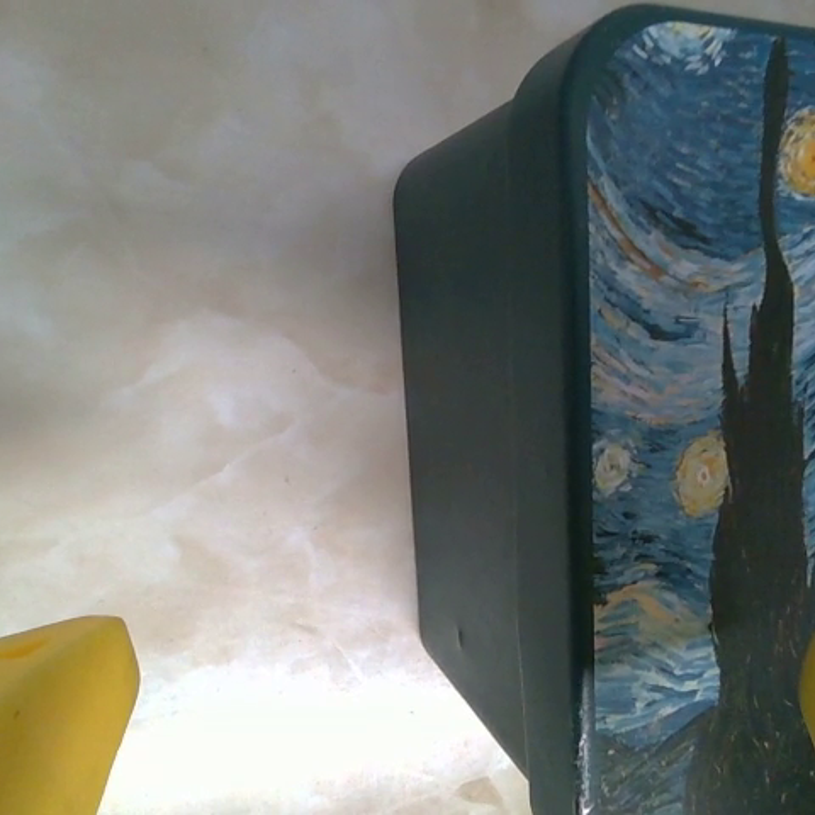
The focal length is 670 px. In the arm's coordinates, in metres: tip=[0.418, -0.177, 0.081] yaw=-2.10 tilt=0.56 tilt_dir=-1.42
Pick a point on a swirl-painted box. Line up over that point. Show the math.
Swirl-painted box: at (710, 272)
Where the gripper would land: (343, 533)
Offset right in the image ≈ 0.029 m
Offset up in the image ≈ 0.054 m
Image right, in the arm's axes = (cos(yaw), sin(yaw)) = (cos(-2.10), sin(-2.10)) = (-0.505, -0.863)
Image up, in the arm's axes = (-sin(yaw), cos(yaw)) = (0.863, -0.505)
Move = offset right × image right + offset up × image up = 0.029 × (-0.505, -0.863) + 0.054 × (0.863, -0.505) = (0.032, -0.052) m
Goal = tip + move = (0.418, -0.177) + (0.032, -0.052) = (0.450, -0.229) m
Length of the move = √(0.032² + (-0.052)²) = 0.061 m
Lined up to begin with (within 0.02 m)? 0.061 ≥ 0.02, so no
